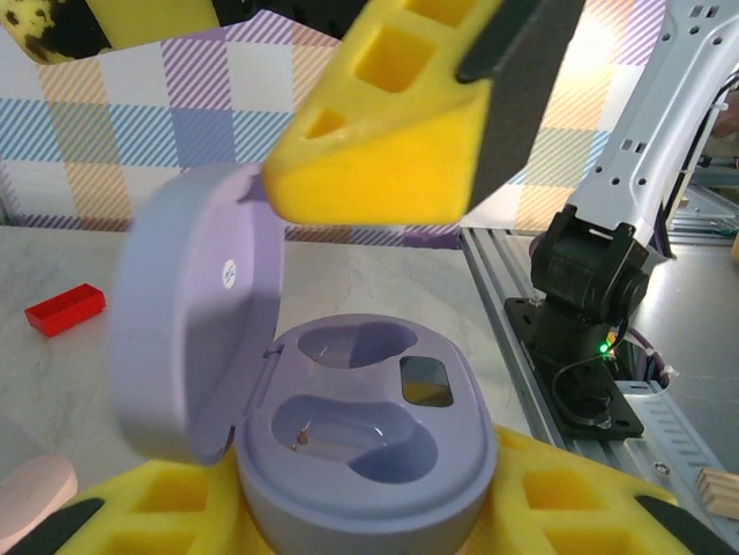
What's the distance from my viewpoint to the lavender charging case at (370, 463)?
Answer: 2.7 inches
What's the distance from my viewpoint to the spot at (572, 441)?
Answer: 14.7 inches
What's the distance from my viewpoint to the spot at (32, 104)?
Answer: 25.2 inches
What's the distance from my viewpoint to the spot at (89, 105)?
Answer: 25.3 inches
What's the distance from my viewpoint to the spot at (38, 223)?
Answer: 28.8 inches
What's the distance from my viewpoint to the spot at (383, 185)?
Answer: 3.0 inches
